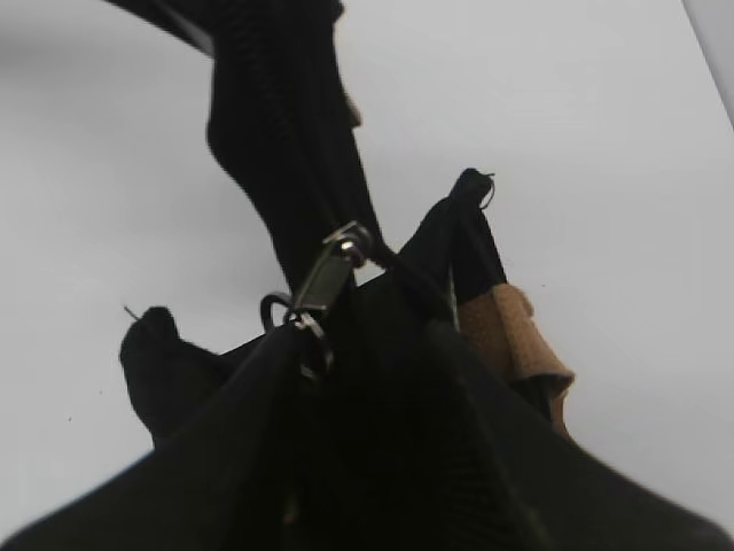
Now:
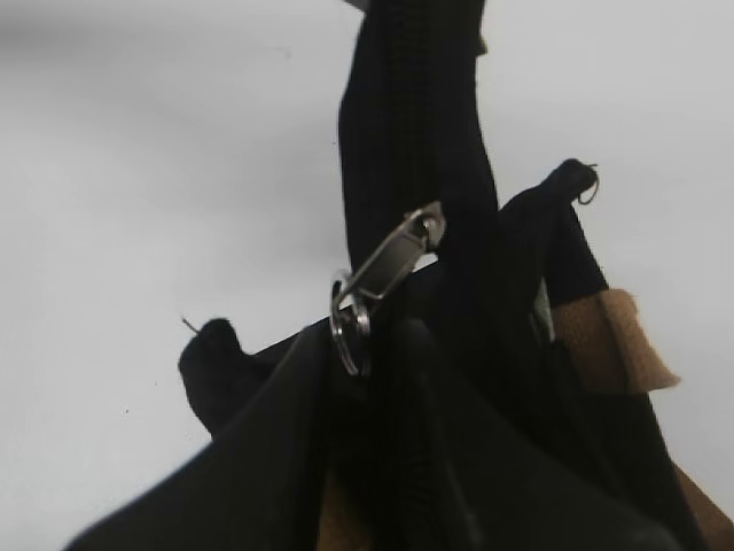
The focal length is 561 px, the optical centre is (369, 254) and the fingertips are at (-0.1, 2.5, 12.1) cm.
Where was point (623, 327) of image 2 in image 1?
[510, 318]
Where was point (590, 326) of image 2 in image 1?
[487, 320]
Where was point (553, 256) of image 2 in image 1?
[458, 258]
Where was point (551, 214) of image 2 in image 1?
[453, 219]
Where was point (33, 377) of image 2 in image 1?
out of view
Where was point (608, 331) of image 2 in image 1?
[500, 323]
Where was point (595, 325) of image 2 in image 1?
[491, 318]
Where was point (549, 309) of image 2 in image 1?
[456, 307]
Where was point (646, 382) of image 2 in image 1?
[528, 368]
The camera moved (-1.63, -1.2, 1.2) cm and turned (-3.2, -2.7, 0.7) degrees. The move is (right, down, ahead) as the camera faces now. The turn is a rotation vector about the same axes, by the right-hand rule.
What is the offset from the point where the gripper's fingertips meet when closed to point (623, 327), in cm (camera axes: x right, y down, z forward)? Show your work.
Match in image 1: (510, 318)
Lens distortion: small
Without the rotation = (510, 318) rotated by (3.2, 2.7, -0.7) degrees = (538, 285)
Parallax in x = 538 − 623 = -85 px
Pixels from centre = 538 − 369 = 169 px
Depth = (focal length × move right − pixels from centre × move ahead) ÷ parallax = (561 × (-1.63) − 169 × 1.2) ÷ (-85) = (-914.43 − 202.8) ÷ (-85) = -1117.23 ÷ (-85) = 13.1 cm
Right of the camera = (x − centre x) × depth ÷ focal length = (623 − 369) × 13.1 ÷ 561 = 5.9 cm
Down from the camera = (y − centre y) × depth ÷ focal length = (327 − 254) × 13.1 ÷ 561 = 1.7 cm
From the fingertips = (right, down, depth) − fingertips = (5.9, 1.7, 13.1) − (-0.1, 2.5, 12.1) = (6.0, -0.8, 1.0) cm
Would closing now pinch that exact spot? no
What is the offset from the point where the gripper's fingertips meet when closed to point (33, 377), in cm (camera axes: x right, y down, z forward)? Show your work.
Match in image 1: out of view, so can't triangulate
Estimated depth ≈ 28.9 cm
Right of the camera ≈ -17.1 cm
Down from the camera ≈ 6.2 cm
From the fingertips = (right, down, depth) − fingertips = (-17.1, 6.2, 28.9) − (-0.1, 2.5, 12.1) = (-17.0, 3.7, 16.8) cm
Would closing now pinch that exact spot? no
